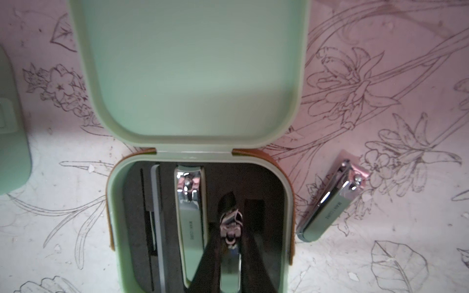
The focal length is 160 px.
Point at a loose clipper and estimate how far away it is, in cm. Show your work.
Position in the image: (330, 210)
Edge pixels: (308, 242), (357, 166)
Size in pixels = √((357 − 308)² + (242 − 166)²) = 90 px
Real size ≈ 5.5 cm
Depth = focal length × real size / size in pixels = 160 × 5.5 / 90 = 9.8 cm
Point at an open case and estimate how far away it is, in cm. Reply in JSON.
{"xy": [197, 76], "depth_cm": 9.8}
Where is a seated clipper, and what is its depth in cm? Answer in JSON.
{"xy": [191, 218], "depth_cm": 10.0}
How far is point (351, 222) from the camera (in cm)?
10.8
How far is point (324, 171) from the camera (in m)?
0.104
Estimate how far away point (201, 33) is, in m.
0.094
